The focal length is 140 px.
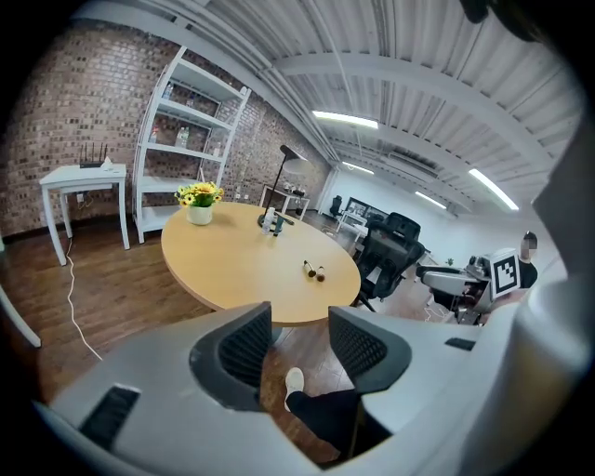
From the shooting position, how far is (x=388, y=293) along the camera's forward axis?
118.3 centimetres

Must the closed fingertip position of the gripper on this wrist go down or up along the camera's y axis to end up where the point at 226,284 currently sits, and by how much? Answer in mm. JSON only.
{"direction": "down", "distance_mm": 84}

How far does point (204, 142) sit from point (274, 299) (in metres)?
2.517

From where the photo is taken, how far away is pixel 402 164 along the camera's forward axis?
307.1 cm

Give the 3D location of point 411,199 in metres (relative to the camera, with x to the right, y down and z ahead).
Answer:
(4.316, -1.356, 4.549)

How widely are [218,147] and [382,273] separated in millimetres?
2416

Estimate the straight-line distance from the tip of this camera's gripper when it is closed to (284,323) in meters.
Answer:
0.263

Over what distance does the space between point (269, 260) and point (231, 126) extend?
185.0 centimetres

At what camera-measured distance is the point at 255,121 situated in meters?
2.220

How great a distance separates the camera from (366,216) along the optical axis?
524.0cm

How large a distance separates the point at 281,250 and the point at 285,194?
2.638m

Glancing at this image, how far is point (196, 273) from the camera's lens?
32.3 cm

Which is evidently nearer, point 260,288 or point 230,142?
point 260,288

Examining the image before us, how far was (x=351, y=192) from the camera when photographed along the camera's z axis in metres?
5.377

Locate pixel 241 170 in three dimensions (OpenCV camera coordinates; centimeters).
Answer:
(-120.9, -129.4, 257.9)

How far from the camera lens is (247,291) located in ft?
1.150

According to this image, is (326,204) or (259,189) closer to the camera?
(259,189)

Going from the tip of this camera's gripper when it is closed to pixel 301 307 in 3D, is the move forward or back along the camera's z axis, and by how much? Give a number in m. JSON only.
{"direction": "forward", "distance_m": 0.258}

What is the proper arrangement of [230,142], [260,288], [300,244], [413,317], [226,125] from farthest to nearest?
1. [413,317]
2. [230,142]
3. [226,125]
4. [300,244]
5. [260,288]

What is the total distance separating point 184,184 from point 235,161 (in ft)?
3.935

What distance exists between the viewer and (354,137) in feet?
11.954

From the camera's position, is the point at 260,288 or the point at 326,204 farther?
the point at 326,204

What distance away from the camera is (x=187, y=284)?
0.282 meters

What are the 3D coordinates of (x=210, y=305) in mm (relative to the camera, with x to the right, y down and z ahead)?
(-213, 169, 276)

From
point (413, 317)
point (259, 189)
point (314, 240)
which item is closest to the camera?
point (314, 240)

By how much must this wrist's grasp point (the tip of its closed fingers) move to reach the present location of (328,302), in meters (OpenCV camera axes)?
(0.082, 0.169, 0.312)

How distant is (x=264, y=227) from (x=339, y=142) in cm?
506.9
